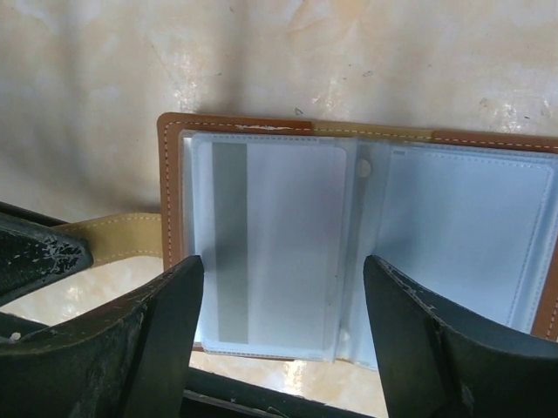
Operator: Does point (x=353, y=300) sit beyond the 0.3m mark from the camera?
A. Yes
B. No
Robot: B.
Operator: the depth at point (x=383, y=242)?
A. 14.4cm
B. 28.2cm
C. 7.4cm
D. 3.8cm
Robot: A.
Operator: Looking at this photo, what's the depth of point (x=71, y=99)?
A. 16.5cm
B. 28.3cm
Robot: A.
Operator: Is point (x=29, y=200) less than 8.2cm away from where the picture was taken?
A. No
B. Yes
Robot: A.
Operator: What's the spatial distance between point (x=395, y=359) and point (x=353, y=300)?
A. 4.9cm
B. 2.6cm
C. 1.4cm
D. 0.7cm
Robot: A.
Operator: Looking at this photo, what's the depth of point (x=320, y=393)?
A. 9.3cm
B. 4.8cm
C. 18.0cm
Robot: C.
